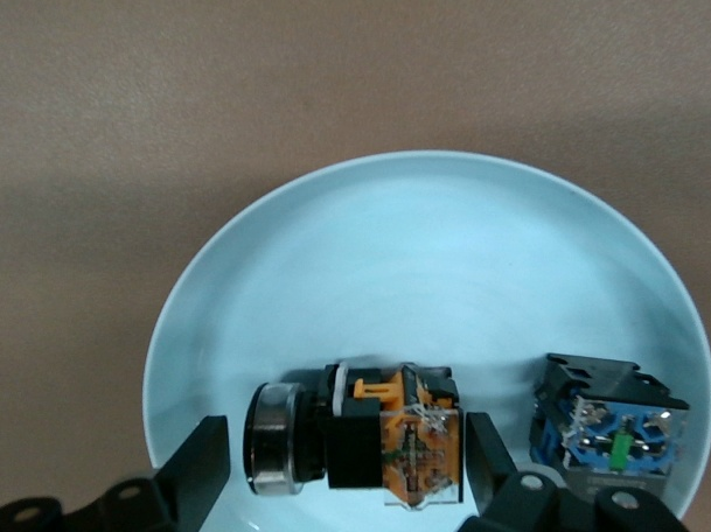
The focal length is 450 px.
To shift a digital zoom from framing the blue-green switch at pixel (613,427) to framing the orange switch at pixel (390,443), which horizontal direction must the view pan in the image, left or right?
left
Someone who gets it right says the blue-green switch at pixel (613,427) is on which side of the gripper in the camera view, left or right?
right
